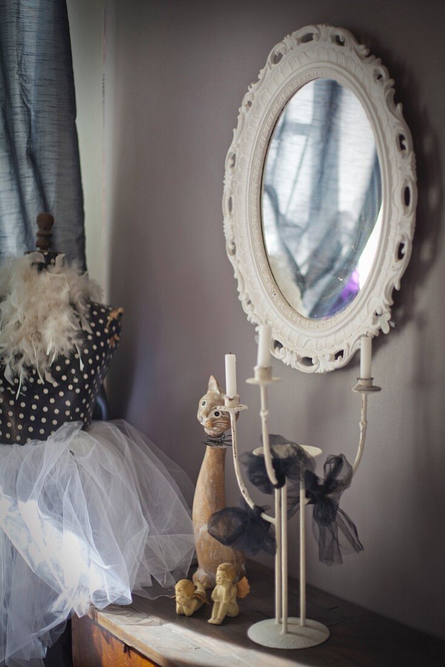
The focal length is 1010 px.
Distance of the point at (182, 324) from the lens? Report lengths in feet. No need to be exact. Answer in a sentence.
The picture puts the point at (182, 324) at a depth of 6ft.
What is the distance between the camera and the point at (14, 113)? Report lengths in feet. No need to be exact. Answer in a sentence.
Seen from the camera, the point at (14, 113) lies at a depth of 6ft.
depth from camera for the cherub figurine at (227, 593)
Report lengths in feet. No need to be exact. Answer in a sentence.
Looking through the camera, the cherub figurine at (227, 593) is about 5ft away.
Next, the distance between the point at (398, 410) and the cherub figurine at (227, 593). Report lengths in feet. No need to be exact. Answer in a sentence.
The distance from the point at (398, 410) to the cherub figurine at (227, 593) is 1ft.
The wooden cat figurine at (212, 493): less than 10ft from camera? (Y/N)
Y
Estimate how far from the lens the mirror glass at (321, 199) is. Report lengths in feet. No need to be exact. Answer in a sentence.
From the viewpoint of this photo, the mirror glass at (321, 199) is 5ft away.
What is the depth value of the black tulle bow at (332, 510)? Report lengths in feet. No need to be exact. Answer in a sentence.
By my estimate, the black tulle bow at (332, 510) is 4ft from the camera.
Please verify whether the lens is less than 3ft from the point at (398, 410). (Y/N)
N
